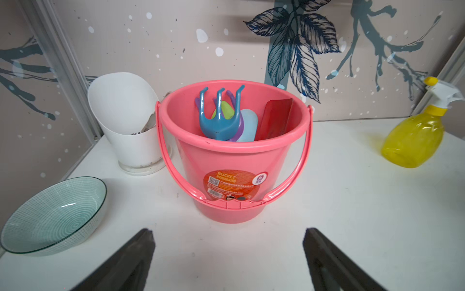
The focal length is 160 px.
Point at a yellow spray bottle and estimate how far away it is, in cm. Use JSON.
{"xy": [412, 142], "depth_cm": 38.0}
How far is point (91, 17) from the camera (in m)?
0.40
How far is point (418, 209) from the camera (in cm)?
31.7
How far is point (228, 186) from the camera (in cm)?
20.9
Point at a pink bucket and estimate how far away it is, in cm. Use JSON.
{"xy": [225, 167], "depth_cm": 18.8}
